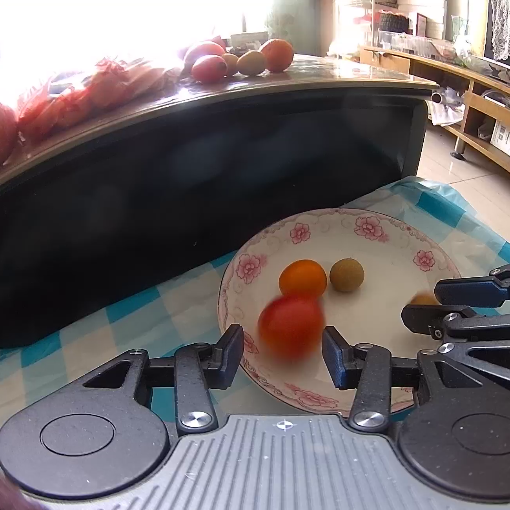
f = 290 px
In the comparison between the white floral bowl and the red fruit near (290, 325), the closer to the camera is the red fruit.
The breadth of the red fruit near (290, 325) is about 4.1 cm.
Relative to the camera, the blue checked cloth sits at a depth of 22.0 cm.
Measured point to point, the white floral bowl near (401, 263) and the blue checked cloth near (172, 314) are 18.9 cm apart.
